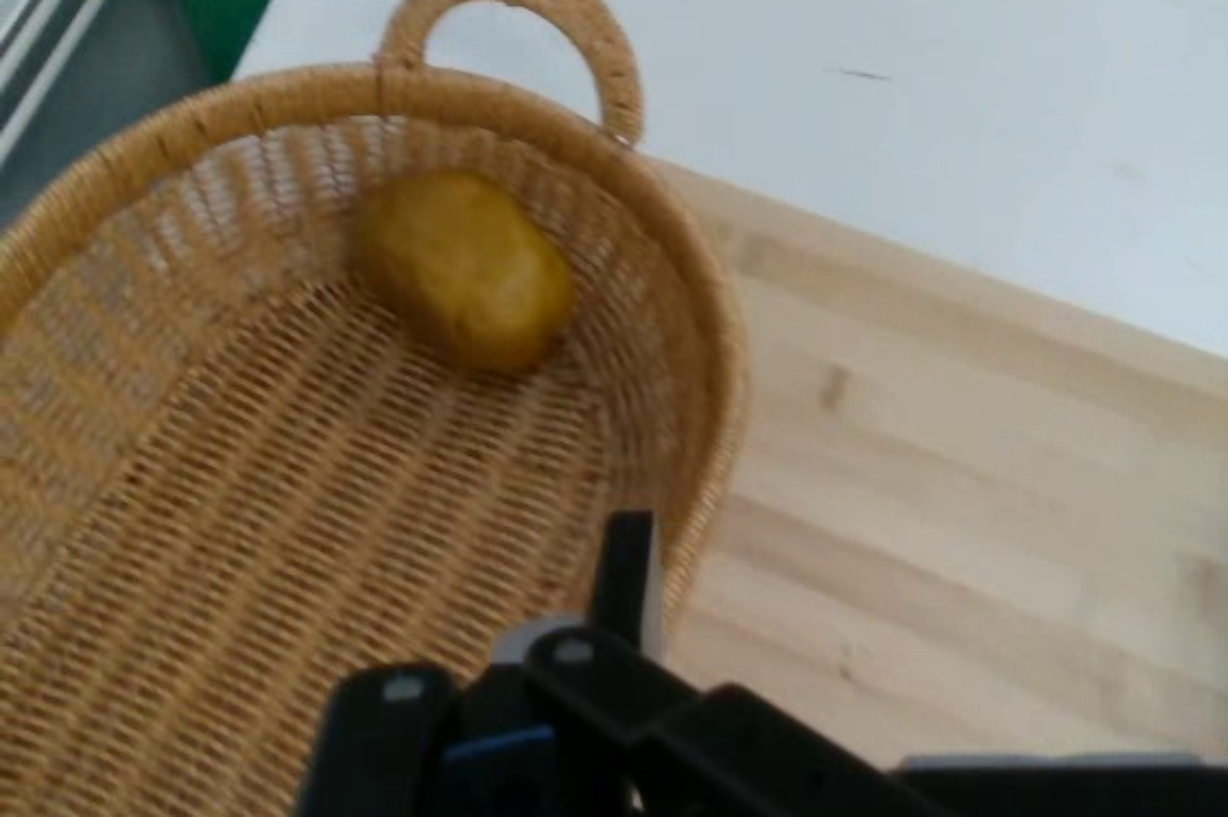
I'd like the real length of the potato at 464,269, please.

Roughly 9.1 centimeters.

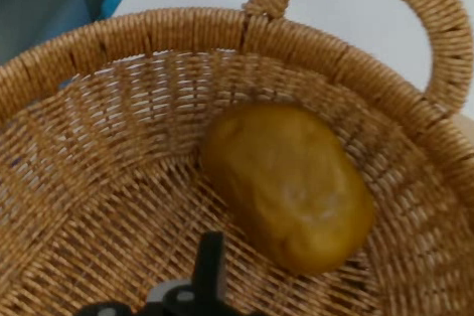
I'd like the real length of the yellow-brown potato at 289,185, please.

Roughly 8.8 centimeters.

